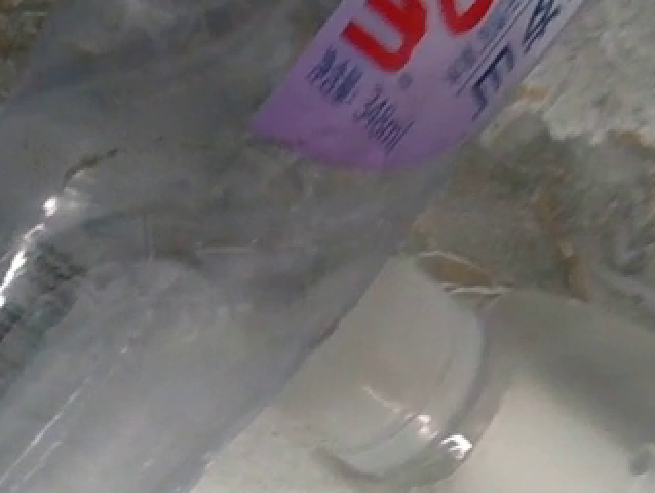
[INFO] range to the spot at pixel (113, 72) (centimeters): 9
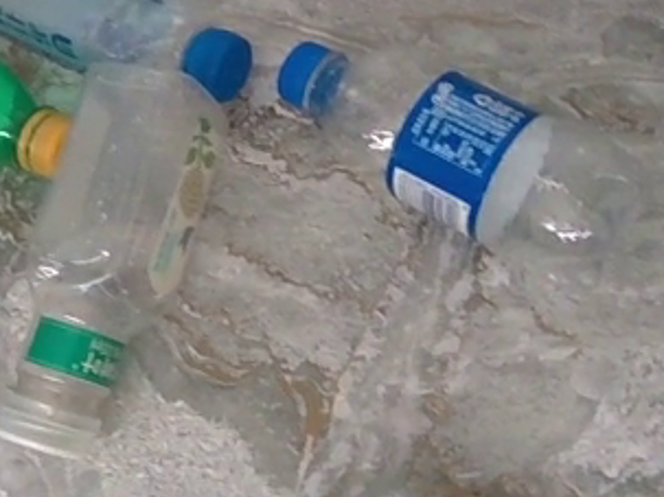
[INFO] range to the spot at pixel (373, 220) (centimeters): 38
